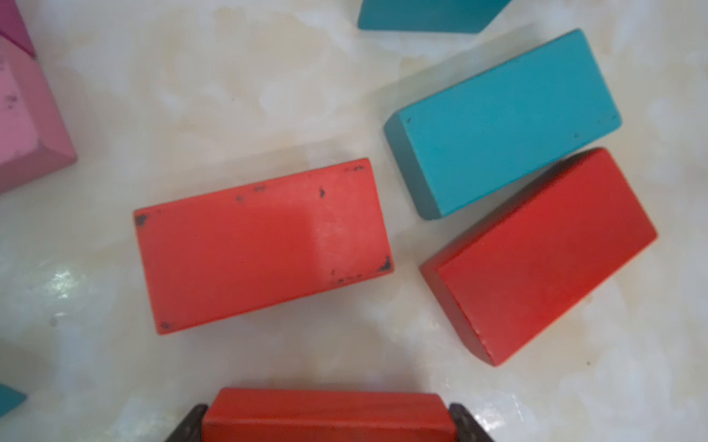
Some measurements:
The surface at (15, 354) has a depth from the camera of 9 cm.
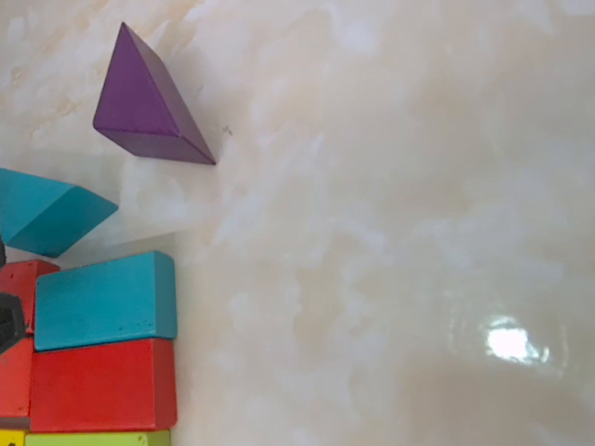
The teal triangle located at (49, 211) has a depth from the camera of 19 cm.
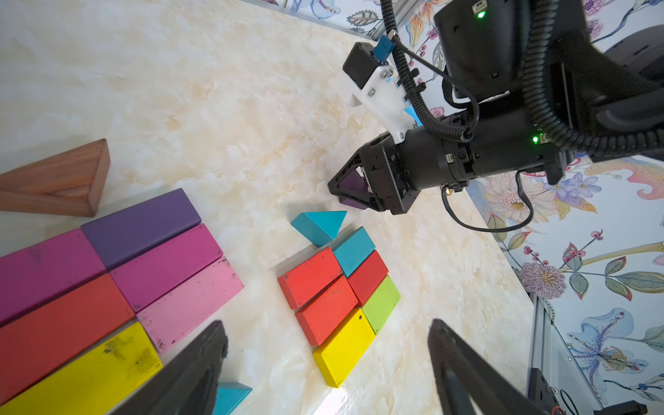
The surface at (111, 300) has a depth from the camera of 14 cm.
